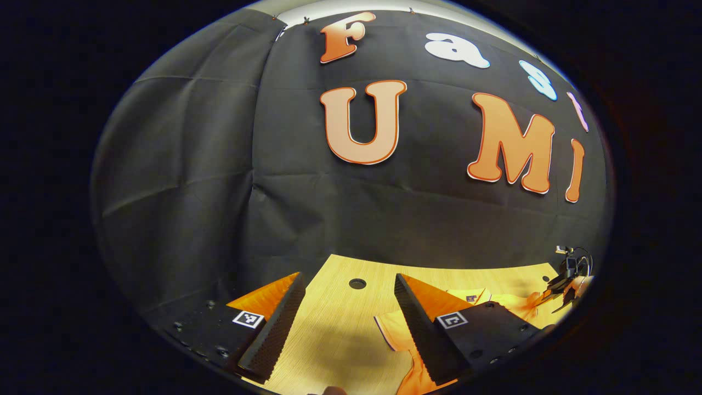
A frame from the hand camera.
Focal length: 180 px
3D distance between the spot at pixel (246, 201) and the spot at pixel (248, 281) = 41.0 centimetres.
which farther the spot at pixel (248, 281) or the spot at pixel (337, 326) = The spot at pixel (248, 281).
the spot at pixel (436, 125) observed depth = 42.4 centimetres.
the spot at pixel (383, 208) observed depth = 58.9 centimetres.
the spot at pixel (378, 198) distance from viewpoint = 58.4 centimetres.
